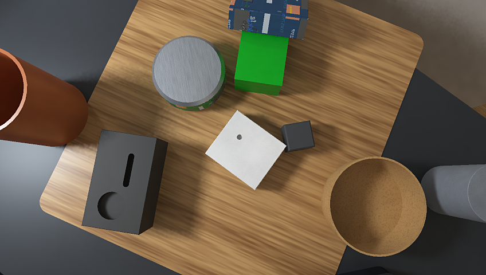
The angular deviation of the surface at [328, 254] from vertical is 90°.
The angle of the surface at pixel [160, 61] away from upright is 90°.
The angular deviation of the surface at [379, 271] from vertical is 1°.
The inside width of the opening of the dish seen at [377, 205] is 10.0 centimetres.
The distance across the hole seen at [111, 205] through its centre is 2.9 centimetres.
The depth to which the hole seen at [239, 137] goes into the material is 0.5 centimetres.
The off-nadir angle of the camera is 6°.
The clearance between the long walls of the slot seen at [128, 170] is 0.6 centimetres.
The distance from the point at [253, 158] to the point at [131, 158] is 13.4 centimetres.
